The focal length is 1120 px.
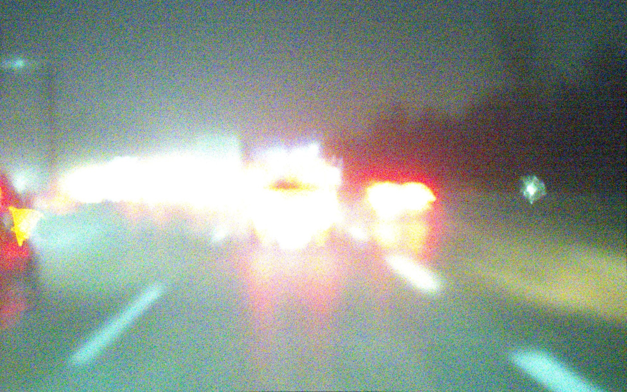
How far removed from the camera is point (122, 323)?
38.9 ft

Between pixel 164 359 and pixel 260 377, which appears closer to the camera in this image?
pixel 260 377

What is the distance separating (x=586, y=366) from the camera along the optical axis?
9.20m

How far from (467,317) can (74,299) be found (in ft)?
16.3

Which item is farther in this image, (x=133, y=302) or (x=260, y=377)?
(x=133, y=302)

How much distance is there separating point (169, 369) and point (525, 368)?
296 cm

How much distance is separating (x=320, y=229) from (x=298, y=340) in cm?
1087

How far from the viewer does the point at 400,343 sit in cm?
1063

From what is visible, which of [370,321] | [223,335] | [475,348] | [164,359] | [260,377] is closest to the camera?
[260,377]

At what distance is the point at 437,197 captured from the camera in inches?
1496

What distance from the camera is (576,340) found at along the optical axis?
10.7 m

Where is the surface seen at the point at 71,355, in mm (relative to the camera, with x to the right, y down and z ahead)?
(-2101, 1421, 9807)

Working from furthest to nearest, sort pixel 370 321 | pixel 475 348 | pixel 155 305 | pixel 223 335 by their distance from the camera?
1. pixel 155 305
2. pixel 370 321
3. pixel 223 335
4. pixel 475 348

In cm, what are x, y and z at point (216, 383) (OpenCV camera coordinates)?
(-72, 144, 850)

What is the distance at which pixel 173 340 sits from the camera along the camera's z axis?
10.6 metres

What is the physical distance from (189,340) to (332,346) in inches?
53.3

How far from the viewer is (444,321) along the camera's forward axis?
12093 millimetres

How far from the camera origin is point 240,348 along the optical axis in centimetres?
1035

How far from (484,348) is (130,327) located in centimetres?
375

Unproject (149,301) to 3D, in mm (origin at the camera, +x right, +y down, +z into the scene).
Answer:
(-2020, 1356, 13957)

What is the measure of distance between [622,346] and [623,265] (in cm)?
1024

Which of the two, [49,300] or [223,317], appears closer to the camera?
[223,317]

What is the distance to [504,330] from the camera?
1137cm
